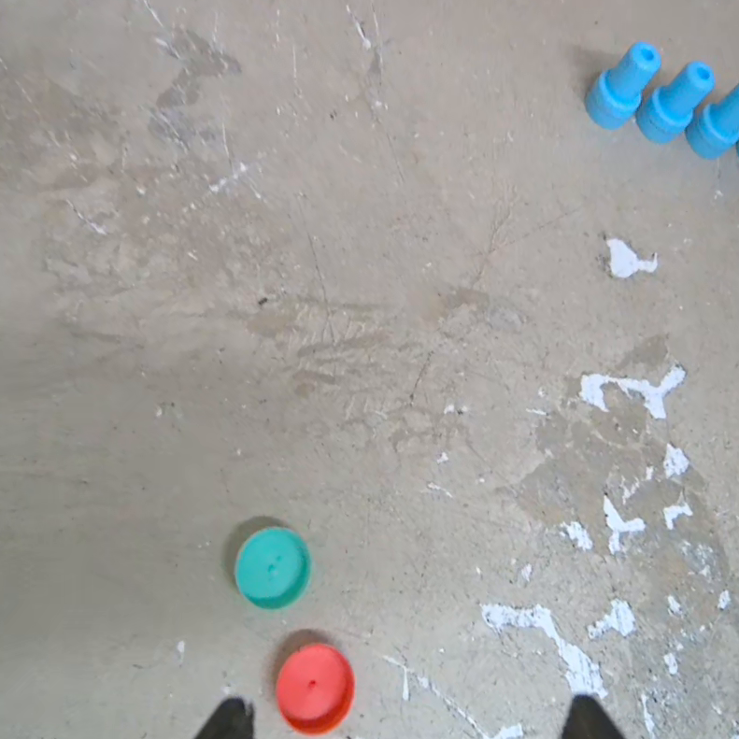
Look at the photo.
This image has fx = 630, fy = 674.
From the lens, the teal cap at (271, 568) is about 9in away.
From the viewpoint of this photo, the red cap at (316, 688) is 8in away.
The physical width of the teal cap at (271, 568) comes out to 1in.
